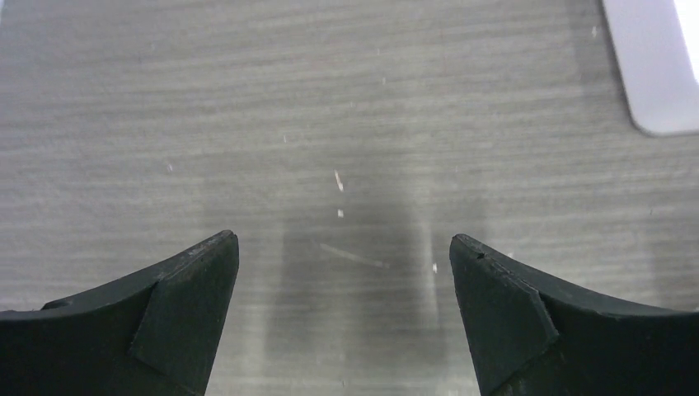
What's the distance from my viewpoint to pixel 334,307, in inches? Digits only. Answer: 7.0
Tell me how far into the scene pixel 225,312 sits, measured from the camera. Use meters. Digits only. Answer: 0.135
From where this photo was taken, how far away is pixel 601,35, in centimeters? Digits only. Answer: 19.2
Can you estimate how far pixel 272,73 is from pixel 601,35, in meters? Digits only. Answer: 0.185
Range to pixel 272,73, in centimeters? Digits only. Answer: 21.3
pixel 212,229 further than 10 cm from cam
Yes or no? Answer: yes
